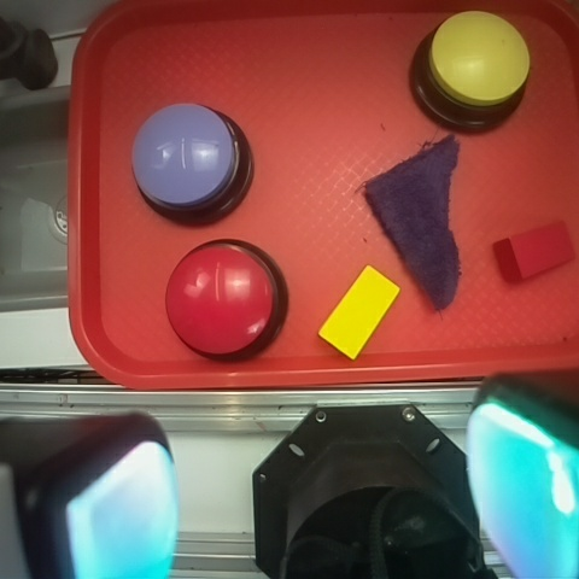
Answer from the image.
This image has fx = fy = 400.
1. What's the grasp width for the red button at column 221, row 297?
About 7.3 centimeters.
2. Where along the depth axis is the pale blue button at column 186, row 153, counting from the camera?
About 26.7 centimeters.
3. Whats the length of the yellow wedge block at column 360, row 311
About 6.0 centimeters.
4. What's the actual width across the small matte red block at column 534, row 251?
About 3.1 centimeters.
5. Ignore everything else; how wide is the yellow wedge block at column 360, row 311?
About 3.1 centimeters.
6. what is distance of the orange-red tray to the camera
About 30.3 centimeters.
